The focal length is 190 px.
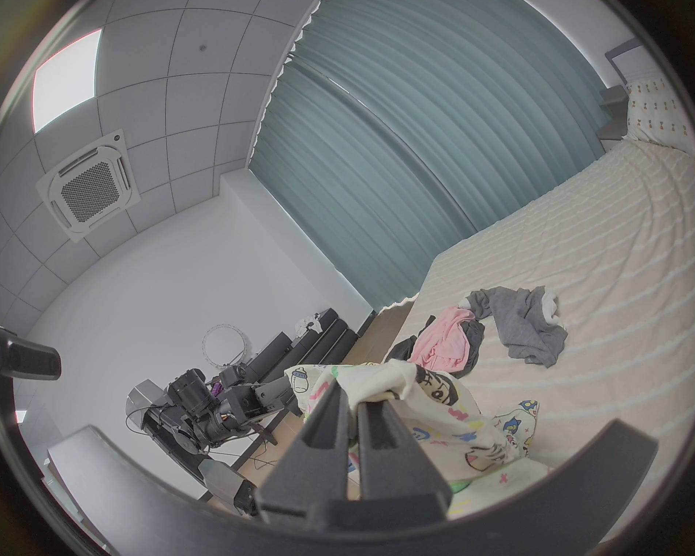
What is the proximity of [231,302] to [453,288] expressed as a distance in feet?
7.370

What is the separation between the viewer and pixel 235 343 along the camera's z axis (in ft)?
6.183

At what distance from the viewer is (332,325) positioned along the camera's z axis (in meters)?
2.249

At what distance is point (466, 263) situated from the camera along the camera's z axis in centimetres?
95.8

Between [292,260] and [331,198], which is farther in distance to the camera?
[292,260]

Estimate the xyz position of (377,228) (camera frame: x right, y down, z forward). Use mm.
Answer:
(308, -508, 1916)

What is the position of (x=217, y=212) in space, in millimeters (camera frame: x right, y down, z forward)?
(-1869, -932, 2301)

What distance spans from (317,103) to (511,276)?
2.074 metres

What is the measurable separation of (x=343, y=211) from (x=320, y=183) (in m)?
0.407

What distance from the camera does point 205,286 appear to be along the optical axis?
1928 mm

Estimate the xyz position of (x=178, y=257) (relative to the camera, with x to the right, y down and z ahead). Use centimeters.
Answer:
(-208.6, -24.7, 184.7)

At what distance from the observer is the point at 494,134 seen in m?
0.902

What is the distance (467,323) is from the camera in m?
0.537

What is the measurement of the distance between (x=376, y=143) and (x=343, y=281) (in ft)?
5.556

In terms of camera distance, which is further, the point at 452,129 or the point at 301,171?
the point at 301,171

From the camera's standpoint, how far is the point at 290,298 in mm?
2413

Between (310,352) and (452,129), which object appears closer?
(452,129)

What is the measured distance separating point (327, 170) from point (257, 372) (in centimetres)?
215.0

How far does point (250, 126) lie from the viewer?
1807 mm

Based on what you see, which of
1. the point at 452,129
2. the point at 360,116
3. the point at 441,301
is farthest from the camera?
the point at 360,116

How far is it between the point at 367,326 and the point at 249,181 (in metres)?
2.639

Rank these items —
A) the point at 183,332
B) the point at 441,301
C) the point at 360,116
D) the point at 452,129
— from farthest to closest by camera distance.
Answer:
the point at 183,332 → the point at 360,116 → the point at 452,129 → the point at 441,301

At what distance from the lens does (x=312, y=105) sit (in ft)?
4.712
